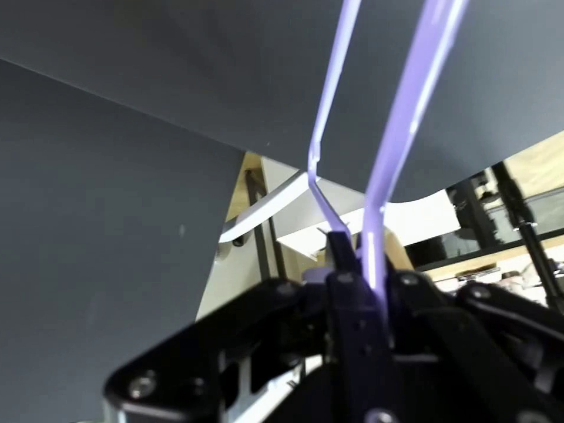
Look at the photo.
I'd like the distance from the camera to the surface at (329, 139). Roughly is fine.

About 48 centimetres from the camera.

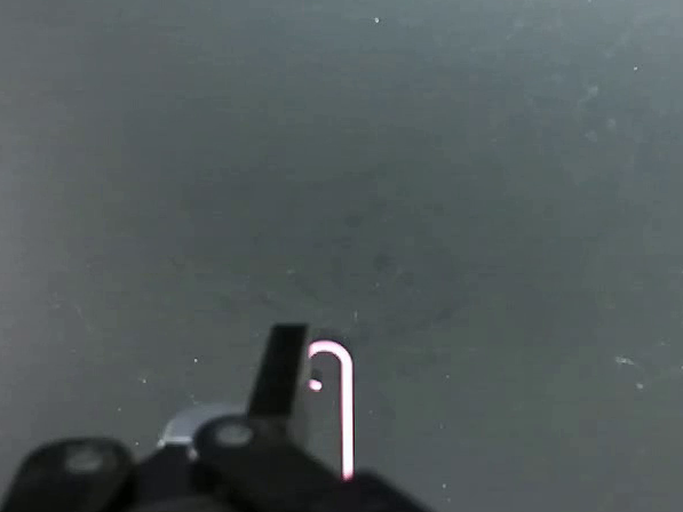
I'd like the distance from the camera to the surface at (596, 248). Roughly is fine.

About 59 centimetres from the camera.

